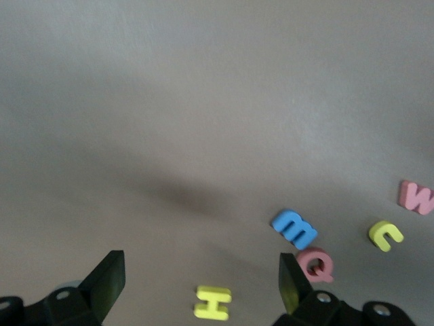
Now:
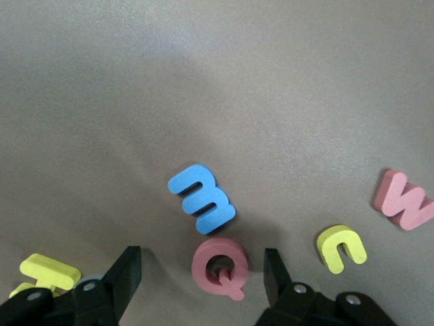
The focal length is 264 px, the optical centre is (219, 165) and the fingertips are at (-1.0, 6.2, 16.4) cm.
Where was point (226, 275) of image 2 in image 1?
[319, 269]
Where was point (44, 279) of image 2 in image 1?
[211, 299]
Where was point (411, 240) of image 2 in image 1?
[428, 219]
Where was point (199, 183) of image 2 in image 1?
[292, 221]
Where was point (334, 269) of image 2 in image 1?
[384, 248]
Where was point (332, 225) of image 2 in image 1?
[376, 222]
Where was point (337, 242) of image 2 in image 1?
[382, 232]
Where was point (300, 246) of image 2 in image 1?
[359, 240]
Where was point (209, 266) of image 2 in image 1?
[306, 266]
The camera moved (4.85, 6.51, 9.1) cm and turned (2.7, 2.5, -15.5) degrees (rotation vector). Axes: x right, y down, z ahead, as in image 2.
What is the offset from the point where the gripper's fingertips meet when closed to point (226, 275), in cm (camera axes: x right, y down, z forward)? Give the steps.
Same point in image 1: (319, 269)
Lens distortion: small
Corrected for the turn = (319, 269) rotated by (-2.7, -2.5, 15.5) degrees = (275, 304)
Parallax in x = 275 - 226 = 49 px
Pixels from centre = 275 - 219 = 56 px
Depth = (focal length * move right - pixels from centre * move ahead) / parallax = (264 * 4.85 - 56 * 9.1) / 49 = (1280.4 - 509.6) / 49 = 770.8 / 49 = 15.7 cm
Right of the camera = (x - centre x) * depth / focal length = (226 - 219) * 15.7 / 264 = 0.4 cm
Down from the camera = (y - centre y) * depth / focal length = (275 - 165) * 15.7 / 264 = 6.5 cm
Offset = (right, down, depth) - fingertips = (0.4, 6.5, 15.7) - (-1.0, 6.2, 16.4) = (1.4, 0.3, -0.7) cm
Between the fingers? yes
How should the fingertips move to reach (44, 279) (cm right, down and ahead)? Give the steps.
Same point in image 1: (211, 299)
Lens distortion: small
Corrected for the turn = (211, 299) rotated by (-2.7, -2.5, 15.5) degrees = (161, 307)
Parallax in x = 161 - 44 = 117 px
Pixels from centre = 161 - 219 = -58 px
Depth = (focal length * move right - pixels from centre * move ahead) / parallax = (264 * 4.85 - (-58) * 9.1) / 117 = (1280.4 - (-527.8)) / 117 = 1808.2 / 117 = 15.5 cm
Right of the camera ~ -10.4 cm
Down from the camera ~ 6.8 cm
Offset = (right, down, depth) - fingertips = (-10.4, 6.8, 15.5) - (-1.0, 6.2, 16.4) = (-9.4, 0.6, -0.9) cm
Between the fingers? no
